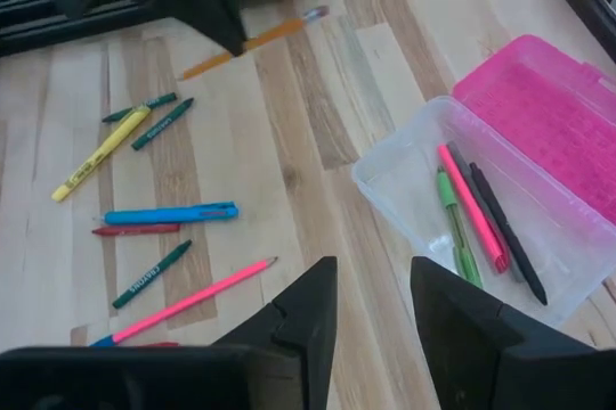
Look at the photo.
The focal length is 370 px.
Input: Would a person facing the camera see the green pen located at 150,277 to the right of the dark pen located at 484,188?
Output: yes
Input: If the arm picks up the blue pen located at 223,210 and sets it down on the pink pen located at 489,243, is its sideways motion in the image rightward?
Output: yes
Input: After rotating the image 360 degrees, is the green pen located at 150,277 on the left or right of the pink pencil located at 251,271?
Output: left
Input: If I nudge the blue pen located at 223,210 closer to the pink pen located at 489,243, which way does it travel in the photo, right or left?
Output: right
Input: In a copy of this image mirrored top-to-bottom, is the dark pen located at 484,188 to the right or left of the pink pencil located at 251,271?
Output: right
